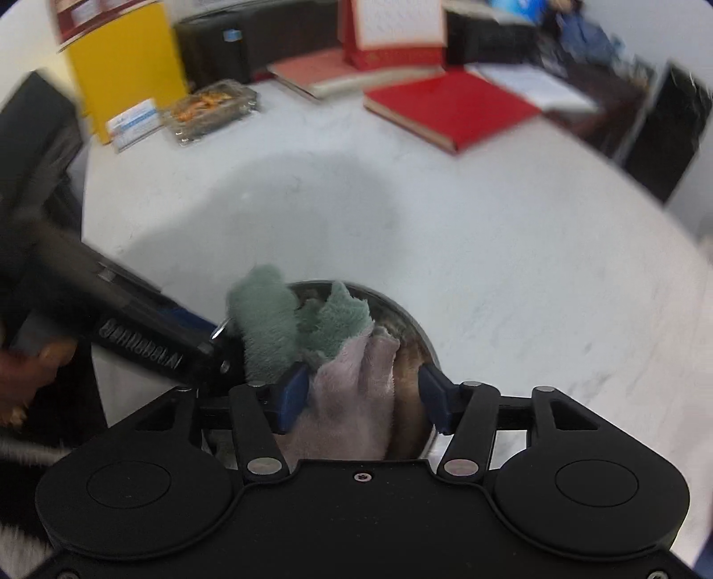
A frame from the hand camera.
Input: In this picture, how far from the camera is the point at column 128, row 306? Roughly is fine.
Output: 10 cm
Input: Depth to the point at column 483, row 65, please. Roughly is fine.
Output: 62 cm
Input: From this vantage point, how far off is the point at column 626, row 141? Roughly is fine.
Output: 114 cm
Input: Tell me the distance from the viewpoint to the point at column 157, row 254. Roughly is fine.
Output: 29 cm
